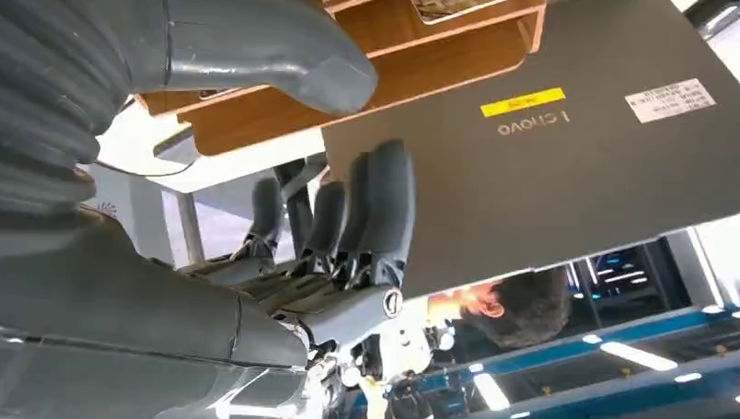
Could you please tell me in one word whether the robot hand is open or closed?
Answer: Open
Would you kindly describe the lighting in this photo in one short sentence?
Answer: The scene is brightly lit, with some overexposed white areas and glowing ceiling lights.
quick check: the surface at (x=585, y=413) or the spot at (x=410, y=67) closer to cam?
Answer: The spot at (x=410, y=67)
Depth reading at the surface at (x=588, y=161)? No need to be exact.
Answer: 31 centimetres
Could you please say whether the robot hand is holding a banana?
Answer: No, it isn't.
Checking: how far is the surface at (x=210, y=130) from my camera right now? No need to be exact.
Answer: 22 centimetres
